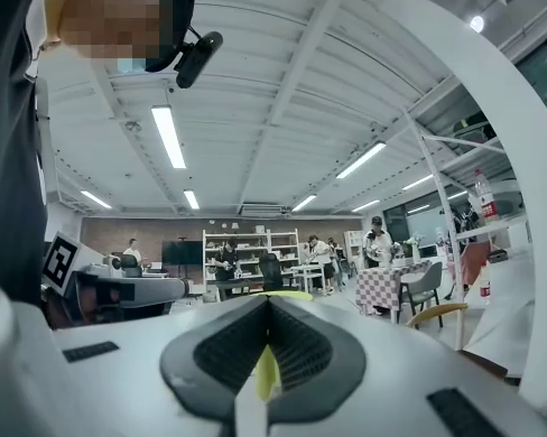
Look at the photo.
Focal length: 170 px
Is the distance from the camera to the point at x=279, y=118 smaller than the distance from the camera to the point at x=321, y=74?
No
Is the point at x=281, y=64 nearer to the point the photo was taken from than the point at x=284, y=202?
Yes
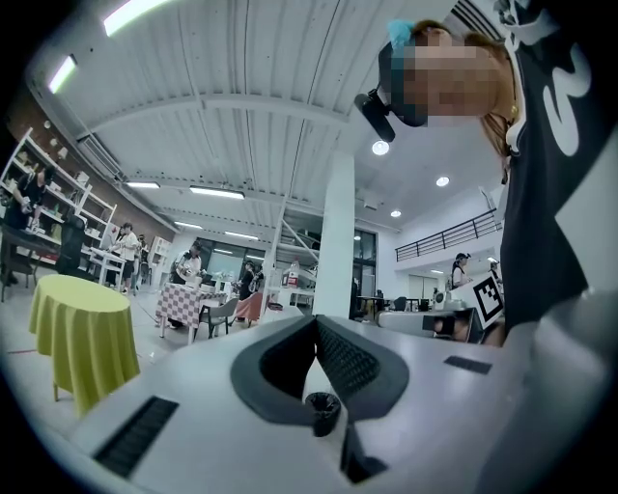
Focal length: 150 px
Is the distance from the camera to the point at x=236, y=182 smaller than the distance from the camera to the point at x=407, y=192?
Yes
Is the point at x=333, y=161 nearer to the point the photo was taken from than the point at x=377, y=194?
Yes
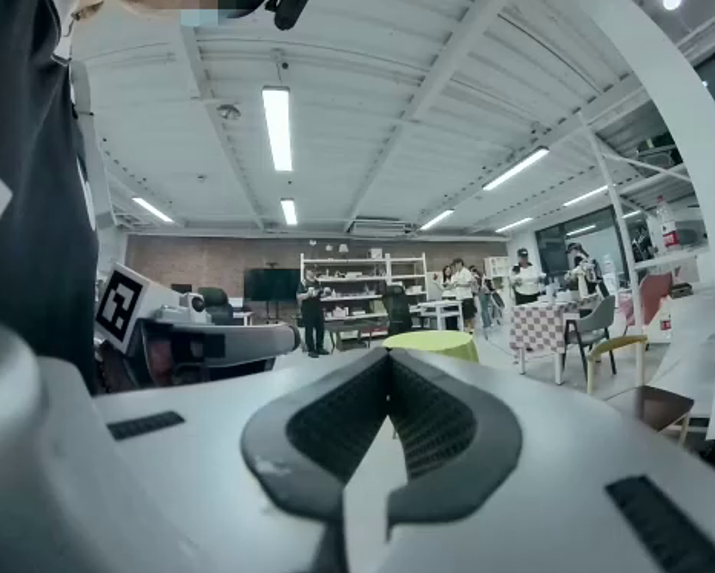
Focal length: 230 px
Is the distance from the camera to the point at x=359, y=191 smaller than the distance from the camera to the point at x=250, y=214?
Yes
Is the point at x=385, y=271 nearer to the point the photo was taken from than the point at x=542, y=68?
No
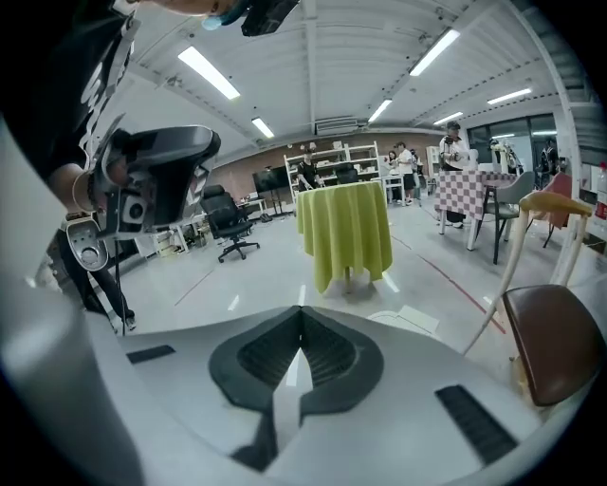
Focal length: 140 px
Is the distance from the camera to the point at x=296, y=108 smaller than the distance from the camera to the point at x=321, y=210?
No
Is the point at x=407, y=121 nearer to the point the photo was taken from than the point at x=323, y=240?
No
